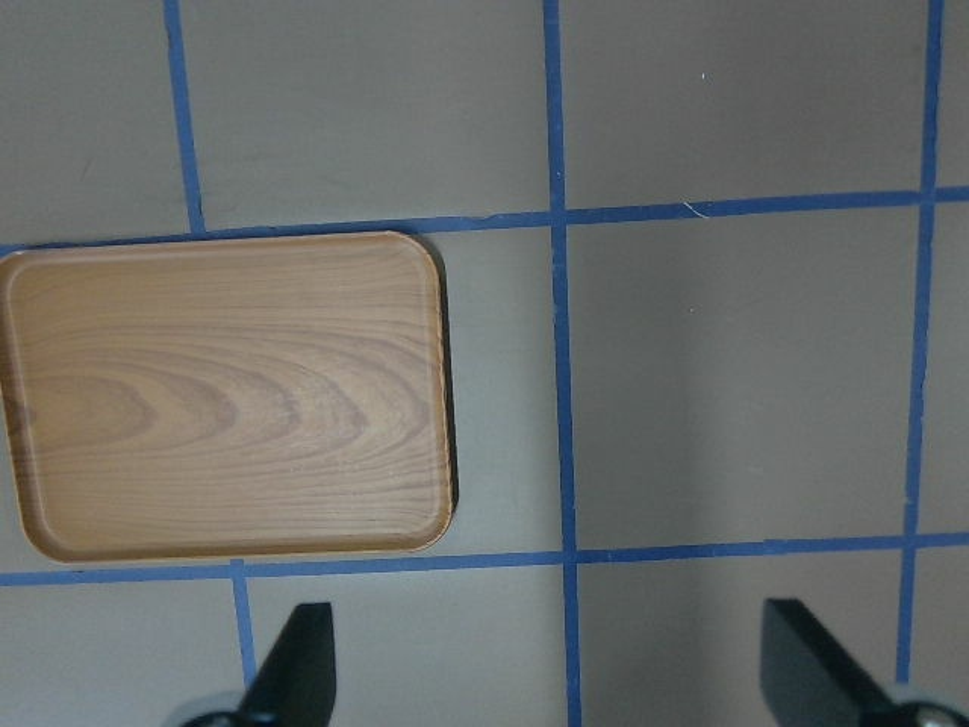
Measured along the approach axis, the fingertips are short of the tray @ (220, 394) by 13 inches.
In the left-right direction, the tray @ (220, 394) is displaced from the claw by 8 inches to the left.
